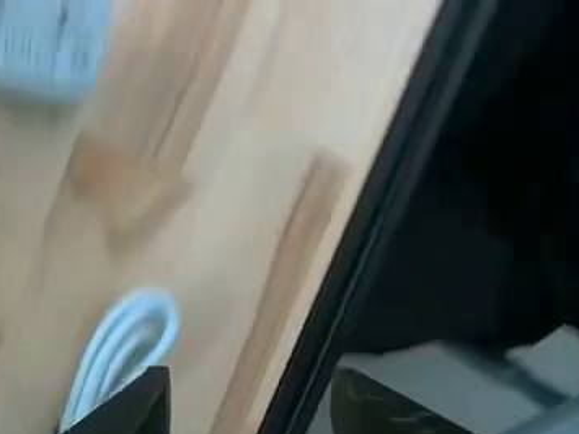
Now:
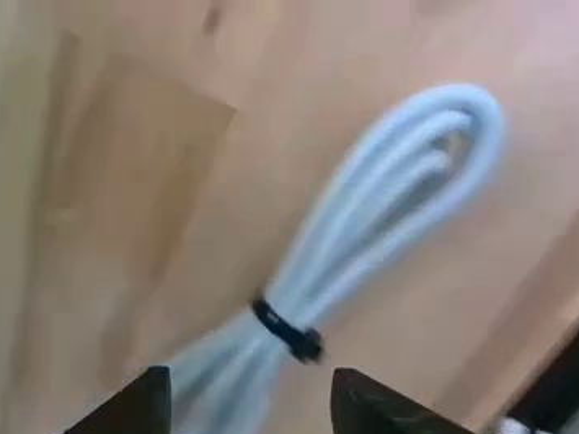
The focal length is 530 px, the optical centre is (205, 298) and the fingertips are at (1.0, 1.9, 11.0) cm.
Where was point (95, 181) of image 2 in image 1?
out of view
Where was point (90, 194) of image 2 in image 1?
out of view
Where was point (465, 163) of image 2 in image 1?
[159, 339]
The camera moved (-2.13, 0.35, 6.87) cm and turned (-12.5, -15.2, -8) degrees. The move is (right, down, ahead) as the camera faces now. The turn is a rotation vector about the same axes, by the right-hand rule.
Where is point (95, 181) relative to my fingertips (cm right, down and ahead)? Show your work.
Same point in image 1: out of view, so can't triangulate
Depth ≈ 11.1 cm
Right of the camera = (x − centre x) × depth ÷ focal length = (95 − 205) × 11.1 ÷ 530 = -2.3 cm
Down from the camera = (y − centre y) × depth ÷ focal length = (181 − 298) × 11.1 ÷ 530 = -2.5 cm
From the fingertips = (right, down, depth) − fingertips = (-2.3, -2.5, 11.1) − (1.0, 1.9, 11.0) = (-3.3, -4.4, 0.1) cm
If I closed now, would that point be between the fingertips? no
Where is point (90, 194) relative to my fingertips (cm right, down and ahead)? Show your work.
Same point in image 1: out of view, so can't triangulate
Depth ≈ 11.2 cm
Right of the camera = (x − centre x) × depth ÷ focal length = (90 − 205) × 11.2 ÷ 530 = -2.4 cm
Down from the camera = (y − centre y) × depth ÷ focal length = (194 − 298) × 11.2 ÷ 530 = -2.2 cm
From the fingertips = (right, down, depth) − fingertips = (-2.4, -2.2, 11.2) − (1.0, 1.9, 11.0) = (-3.4, -4.1, 0.2) cm
If I closed now, would that point be between the fingertips? no
